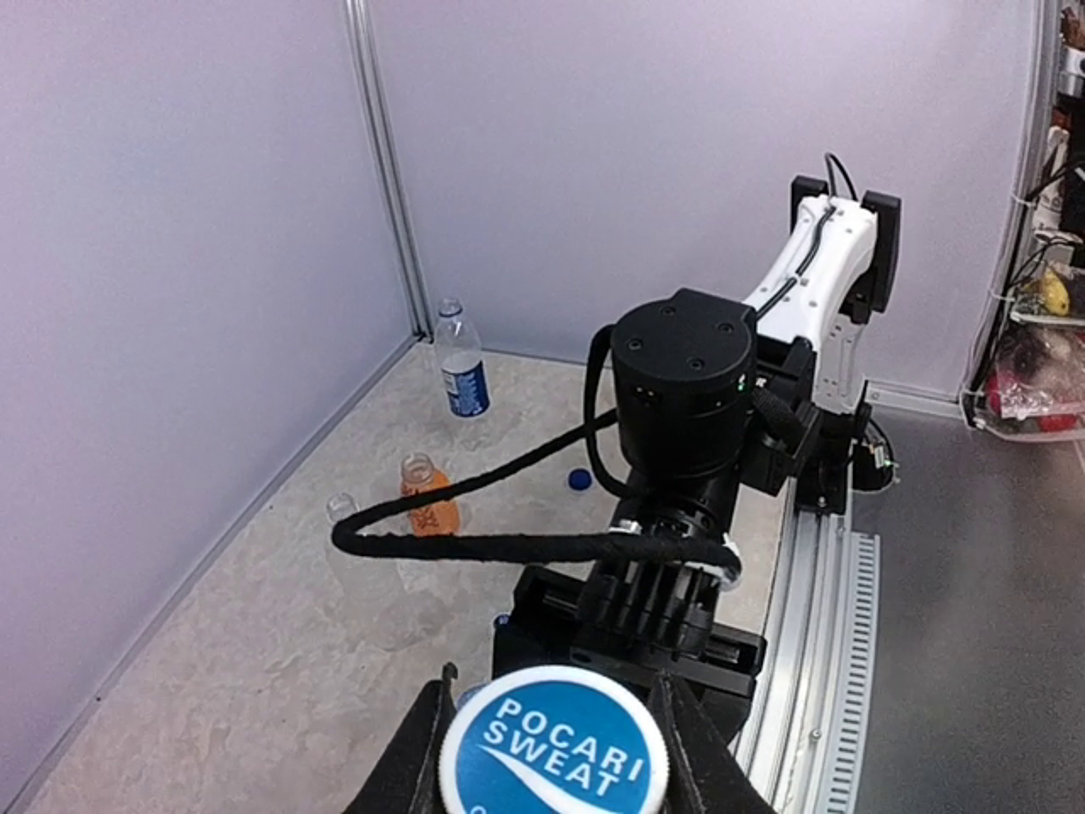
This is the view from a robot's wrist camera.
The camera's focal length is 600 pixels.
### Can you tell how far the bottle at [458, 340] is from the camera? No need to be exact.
30 inches

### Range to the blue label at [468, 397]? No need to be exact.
32 inches

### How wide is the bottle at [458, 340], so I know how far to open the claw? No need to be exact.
2 inches

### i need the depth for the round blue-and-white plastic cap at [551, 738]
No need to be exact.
3 inches

